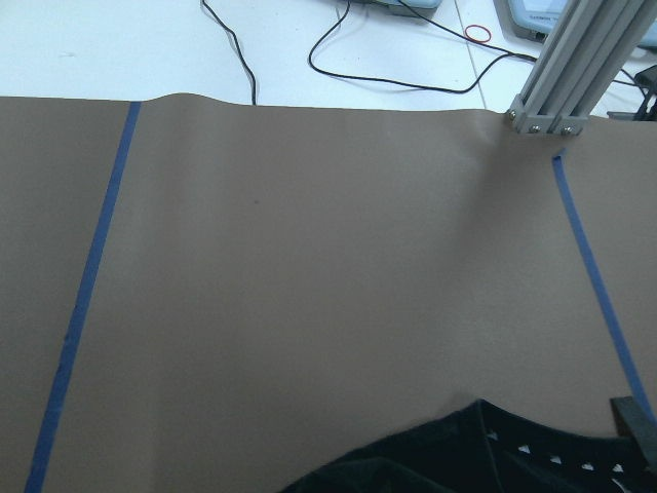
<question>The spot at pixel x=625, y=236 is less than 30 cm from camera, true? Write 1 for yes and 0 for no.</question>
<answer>0</answer>
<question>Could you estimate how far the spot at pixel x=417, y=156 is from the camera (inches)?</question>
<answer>17.5 in.</answer>
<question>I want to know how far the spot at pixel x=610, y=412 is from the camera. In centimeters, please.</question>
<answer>33.1 cm.</answer>
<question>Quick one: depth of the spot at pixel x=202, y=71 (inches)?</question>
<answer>25.2 in.</answer>
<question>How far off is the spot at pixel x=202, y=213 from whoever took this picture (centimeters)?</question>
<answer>39.6 cm.</answer>
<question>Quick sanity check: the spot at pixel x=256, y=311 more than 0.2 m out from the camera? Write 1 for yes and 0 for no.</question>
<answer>1</answer>
